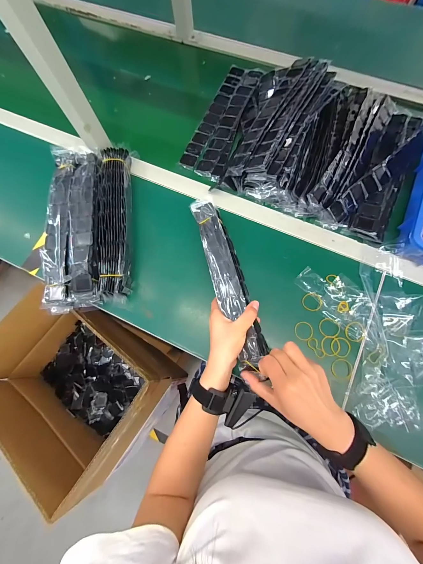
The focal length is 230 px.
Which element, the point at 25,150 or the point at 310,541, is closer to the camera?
the point at 310,541

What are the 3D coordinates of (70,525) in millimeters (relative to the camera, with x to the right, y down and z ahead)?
(-614, 1056, 1003)

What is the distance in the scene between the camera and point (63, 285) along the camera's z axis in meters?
0.42

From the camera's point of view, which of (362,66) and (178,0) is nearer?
(178,0)

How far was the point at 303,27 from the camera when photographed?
0.77 m

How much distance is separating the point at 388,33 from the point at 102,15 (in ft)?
2.76

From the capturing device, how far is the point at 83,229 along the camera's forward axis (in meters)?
0.45

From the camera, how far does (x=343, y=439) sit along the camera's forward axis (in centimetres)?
28.5

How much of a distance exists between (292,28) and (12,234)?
2092 millimetres

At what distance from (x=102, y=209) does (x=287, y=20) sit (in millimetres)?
946

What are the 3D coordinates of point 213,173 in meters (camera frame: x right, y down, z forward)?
(0.005, -0.251, 0.534)

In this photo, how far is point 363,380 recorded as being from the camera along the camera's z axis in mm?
401

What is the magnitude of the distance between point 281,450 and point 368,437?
0.16 m

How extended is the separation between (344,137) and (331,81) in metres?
0.14

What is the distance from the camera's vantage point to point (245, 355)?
357 mm

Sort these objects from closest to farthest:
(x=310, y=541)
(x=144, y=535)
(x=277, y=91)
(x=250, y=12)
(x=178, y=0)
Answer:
1. (x=310, y=541)
2. (x=144, y=535)
3. (x=277, y=91)
4. (x=178, y=0)
5. (x=250, y=12)

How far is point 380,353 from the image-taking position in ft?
1.32

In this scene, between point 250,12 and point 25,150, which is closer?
point 250,12

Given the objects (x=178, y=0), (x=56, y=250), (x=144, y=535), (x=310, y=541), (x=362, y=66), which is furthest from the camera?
(x=362, y=66)

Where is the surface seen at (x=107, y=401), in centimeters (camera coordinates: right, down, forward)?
(-32.1, 37.1, 71.5)

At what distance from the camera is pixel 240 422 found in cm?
46.8

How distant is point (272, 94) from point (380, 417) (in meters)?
0.68

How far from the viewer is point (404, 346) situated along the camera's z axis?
40.5 centimetres
